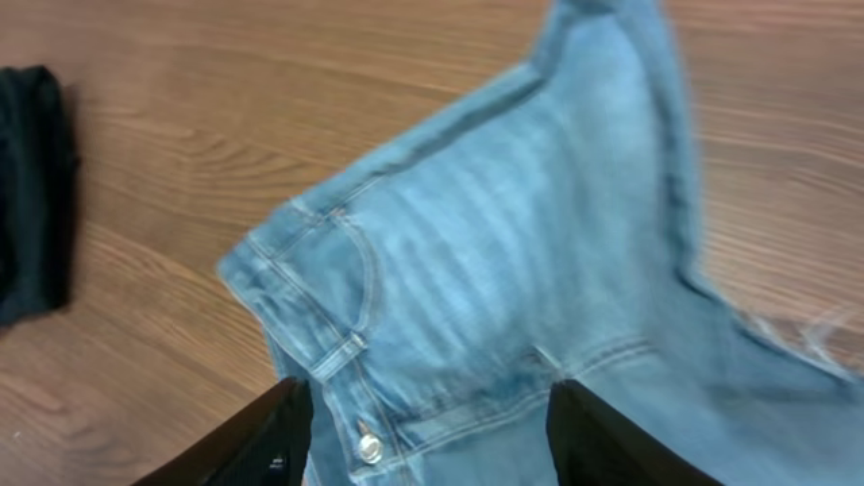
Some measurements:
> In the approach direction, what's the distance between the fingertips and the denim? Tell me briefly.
Roughly 8.2 inches.
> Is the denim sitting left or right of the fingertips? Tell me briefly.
Right, no doubt.
